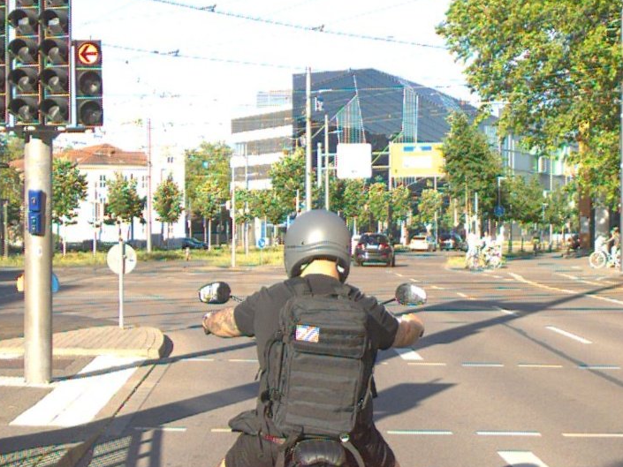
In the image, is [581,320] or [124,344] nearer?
[124,344]

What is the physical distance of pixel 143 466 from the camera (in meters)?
9.35

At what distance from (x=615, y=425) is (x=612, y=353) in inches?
287

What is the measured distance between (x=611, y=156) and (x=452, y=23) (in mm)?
11766

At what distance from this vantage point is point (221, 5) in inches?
1068

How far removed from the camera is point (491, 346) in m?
19.5

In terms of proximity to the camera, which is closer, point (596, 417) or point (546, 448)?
point (546, 448)

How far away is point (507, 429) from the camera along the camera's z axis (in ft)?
36.8

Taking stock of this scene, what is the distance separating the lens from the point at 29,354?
16929 millimetres

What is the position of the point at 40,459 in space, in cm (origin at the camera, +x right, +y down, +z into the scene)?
(-166, 132, 871)

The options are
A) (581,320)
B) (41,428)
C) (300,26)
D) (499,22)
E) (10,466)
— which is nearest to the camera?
(10,466)

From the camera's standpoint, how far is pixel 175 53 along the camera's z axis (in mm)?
32755

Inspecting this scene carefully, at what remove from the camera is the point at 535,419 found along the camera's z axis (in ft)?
38.8

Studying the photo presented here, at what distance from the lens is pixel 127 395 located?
13037 millimetres

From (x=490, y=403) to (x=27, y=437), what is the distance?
460cm

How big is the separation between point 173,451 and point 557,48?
54016mm

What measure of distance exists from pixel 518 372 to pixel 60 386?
5209 millimetres

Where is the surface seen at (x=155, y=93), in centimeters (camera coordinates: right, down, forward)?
(-498, -427, 4550)

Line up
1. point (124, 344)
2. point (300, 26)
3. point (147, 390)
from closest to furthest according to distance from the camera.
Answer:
point (147, 390), point (124, 344), point (300, 26)

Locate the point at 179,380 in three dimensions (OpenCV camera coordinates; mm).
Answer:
(-1341, 1431, 14499)

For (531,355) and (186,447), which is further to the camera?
(531,355)

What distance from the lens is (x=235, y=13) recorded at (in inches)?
1252

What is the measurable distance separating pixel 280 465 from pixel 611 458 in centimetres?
525
